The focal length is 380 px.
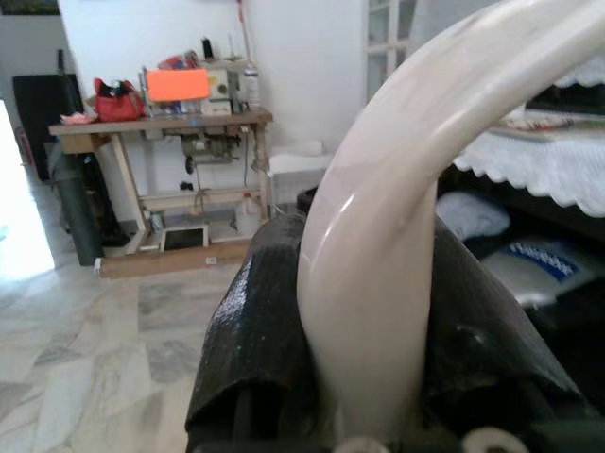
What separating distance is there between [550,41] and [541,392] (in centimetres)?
6.7

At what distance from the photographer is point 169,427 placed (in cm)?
105.3

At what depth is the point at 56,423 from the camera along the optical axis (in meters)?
1.080

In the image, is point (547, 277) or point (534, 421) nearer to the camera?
point (534, 421)

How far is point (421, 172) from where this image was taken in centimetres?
7.8

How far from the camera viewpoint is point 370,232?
7.8 cm

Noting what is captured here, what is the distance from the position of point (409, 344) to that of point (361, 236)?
0.89 inches

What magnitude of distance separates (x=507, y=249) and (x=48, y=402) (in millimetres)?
1351

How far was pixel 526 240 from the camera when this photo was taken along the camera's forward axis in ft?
2.919

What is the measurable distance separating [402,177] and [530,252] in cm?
91.9

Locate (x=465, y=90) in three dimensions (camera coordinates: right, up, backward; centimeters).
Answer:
(3.1, 2.5, -7.3)

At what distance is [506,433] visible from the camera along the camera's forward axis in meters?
0.075

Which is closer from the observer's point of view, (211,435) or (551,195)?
(211,435)

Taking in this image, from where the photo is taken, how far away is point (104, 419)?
1.084 m

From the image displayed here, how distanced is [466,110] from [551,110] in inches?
47.13

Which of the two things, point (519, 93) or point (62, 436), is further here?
point (62, 436)

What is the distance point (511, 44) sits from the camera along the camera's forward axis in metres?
0.069

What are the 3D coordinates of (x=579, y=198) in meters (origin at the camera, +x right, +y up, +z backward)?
(0.515, 0.041, -0.712)

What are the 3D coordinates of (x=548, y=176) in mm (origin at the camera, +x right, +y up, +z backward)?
(496, 88, -769)

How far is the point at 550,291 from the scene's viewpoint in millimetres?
769
